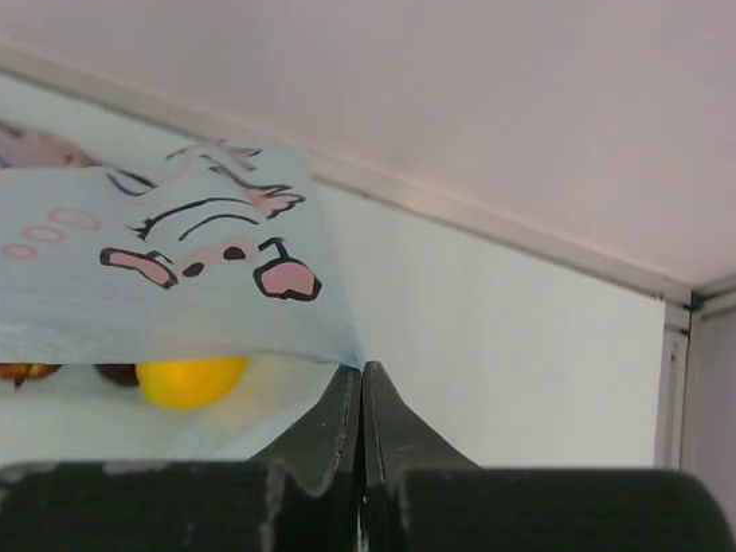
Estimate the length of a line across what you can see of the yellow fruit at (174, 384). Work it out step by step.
Actual span: about 6.6 cm
Endpoints: (140, 387), (237, 381)
Apparent span = sqrt((237 - 140)^2 + (387 - 381)^2) = 97 px
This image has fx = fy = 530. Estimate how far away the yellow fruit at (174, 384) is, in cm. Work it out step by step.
Depth = focal length * actual span / apparent span = 530 * 6.6 / 97 = 36.1 cm
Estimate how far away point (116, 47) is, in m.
0.440
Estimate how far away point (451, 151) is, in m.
0.465
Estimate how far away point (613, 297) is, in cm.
55.0
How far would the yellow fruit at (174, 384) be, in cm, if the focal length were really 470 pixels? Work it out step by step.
Depth = focal length * actual span / apparent span = 470 * 6.6 / 97 = 32.0 cm
